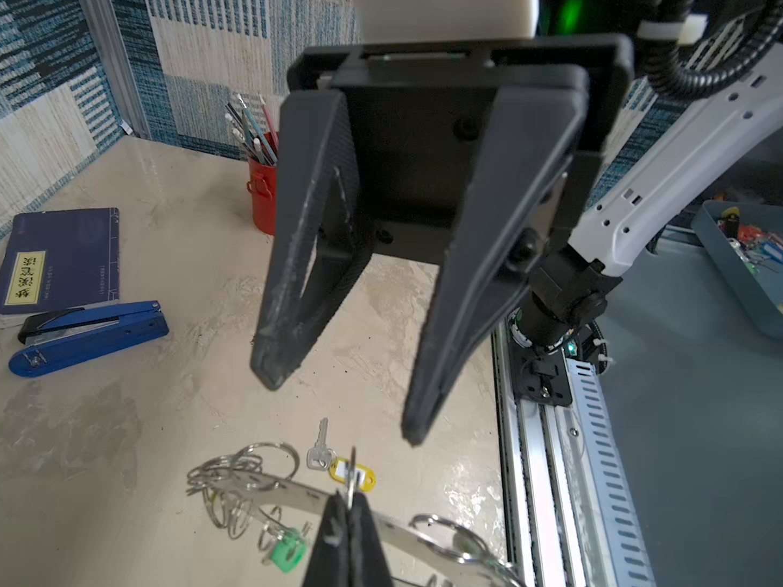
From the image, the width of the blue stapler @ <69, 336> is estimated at six centimetres.
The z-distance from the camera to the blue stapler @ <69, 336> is forty centimetres.
